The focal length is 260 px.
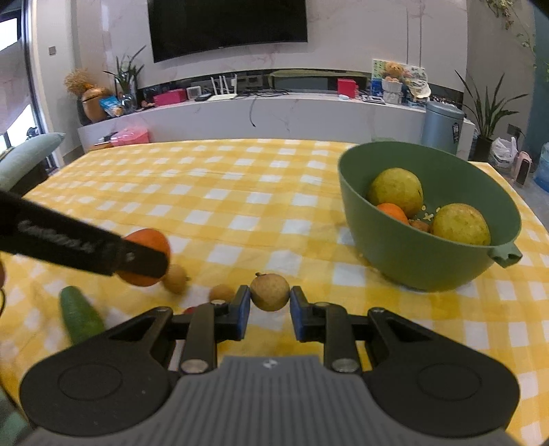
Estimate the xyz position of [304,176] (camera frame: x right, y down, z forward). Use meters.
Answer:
(0.051, -0.082, 0.376)

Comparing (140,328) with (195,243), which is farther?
(195,243)

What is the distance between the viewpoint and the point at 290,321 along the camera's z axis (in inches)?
7.51

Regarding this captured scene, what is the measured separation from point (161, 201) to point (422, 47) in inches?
75.47

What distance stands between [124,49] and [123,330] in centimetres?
252.0

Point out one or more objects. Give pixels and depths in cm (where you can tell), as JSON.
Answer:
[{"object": "green cucumber", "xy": [81, 316], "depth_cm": 15.5}, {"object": "green bowl", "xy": [412, 264], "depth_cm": 17.0}, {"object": "small brown longan", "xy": [269, 292], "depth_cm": 13.5}, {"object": "mandarin", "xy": [151, 240]}]

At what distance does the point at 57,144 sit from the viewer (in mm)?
674

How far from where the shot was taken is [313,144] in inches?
19.14

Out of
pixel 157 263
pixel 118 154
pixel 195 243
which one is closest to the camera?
pixel 157 263

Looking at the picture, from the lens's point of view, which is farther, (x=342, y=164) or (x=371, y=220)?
(x=342, y=164)

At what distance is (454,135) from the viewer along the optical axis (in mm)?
1109

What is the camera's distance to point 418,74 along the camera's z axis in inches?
51.21

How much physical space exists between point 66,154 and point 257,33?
7.292 feet

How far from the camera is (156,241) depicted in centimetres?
16.4

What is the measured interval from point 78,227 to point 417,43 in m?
2.01

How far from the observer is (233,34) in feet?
4.53

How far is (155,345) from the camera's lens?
6.6 centimetres

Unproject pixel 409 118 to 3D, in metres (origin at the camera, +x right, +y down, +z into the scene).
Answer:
(0.879, -0.713, 1.336)
